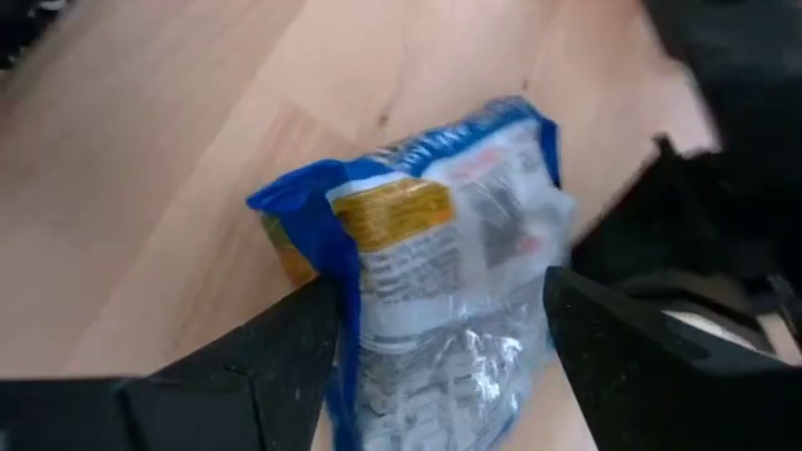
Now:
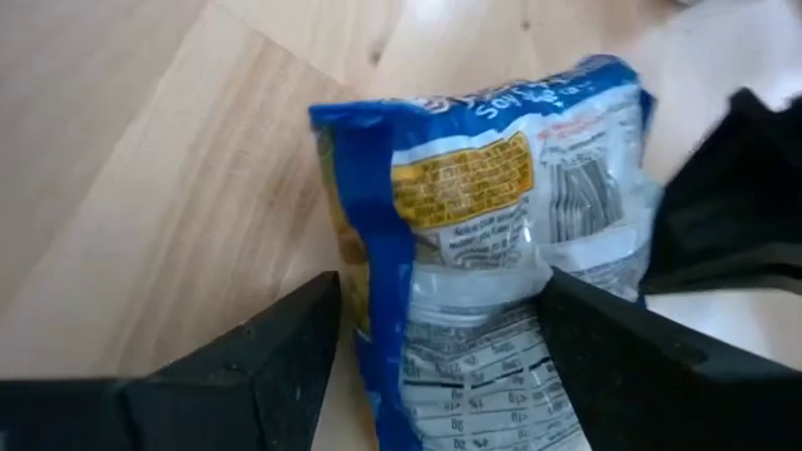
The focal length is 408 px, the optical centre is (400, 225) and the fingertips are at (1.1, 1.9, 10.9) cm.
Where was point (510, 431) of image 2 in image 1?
[440, 438]
